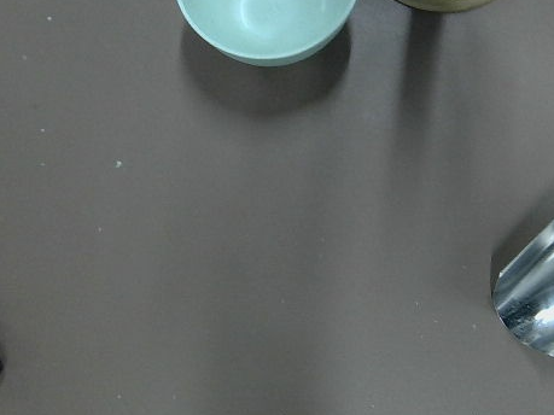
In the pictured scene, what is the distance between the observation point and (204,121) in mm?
441

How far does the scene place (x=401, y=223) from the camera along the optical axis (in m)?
0.413

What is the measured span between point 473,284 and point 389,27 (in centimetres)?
20.9

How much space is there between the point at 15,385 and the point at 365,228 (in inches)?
11.29

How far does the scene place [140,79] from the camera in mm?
452

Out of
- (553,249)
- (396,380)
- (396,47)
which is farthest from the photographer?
(396,47)

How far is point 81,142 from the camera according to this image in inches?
17.72

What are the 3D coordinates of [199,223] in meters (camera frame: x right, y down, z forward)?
(-0.059, 0.012, 0.430)

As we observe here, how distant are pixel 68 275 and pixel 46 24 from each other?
20.7cm

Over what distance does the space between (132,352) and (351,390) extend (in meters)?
0.164

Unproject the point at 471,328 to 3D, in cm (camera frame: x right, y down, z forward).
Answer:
(14.0, 8.8, 39.7)

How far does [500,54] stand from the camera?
1.385ft

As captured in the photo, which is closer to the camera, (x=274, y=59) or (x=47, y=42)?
(x=274, y=59)

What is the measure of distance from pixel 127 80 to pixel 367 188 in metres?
0.210

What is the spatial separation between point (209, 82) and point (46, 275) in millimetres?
195

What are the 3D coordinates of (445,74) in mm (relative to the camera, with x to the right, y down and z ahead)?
(131, -103, 425)

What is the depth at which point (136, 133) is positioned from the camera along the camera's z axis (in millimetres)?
446

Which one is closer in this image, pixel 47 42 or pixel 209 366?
pixel 209 366

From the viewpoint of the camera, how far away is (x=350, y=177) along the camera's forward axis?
1.384 ft

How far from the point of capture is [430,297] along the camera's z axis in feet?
1.322

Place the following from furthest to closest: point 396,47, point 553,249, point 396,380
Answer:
1. point 396,47
2. point 396,380
3. point 553,249

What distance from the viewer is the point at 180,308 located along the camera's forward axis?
423mm
